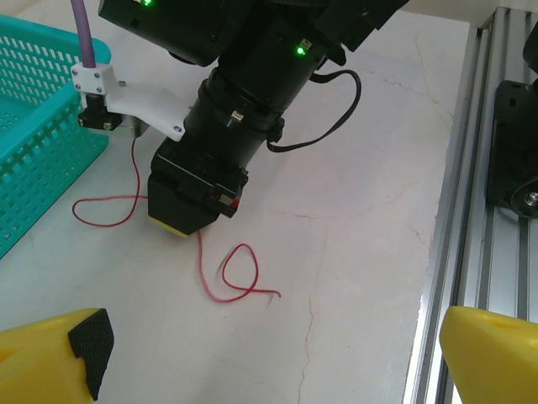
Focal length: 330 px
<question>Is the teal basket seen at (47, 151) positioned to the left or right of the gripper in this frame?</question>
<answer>Confirmed: left.</answer>
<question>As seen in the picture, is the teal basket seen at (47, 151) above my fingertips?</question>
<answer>Yes.</answer>
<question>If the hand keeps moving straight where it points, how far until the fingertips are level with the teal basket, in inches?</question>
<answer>About 8.0 inches.</answer>
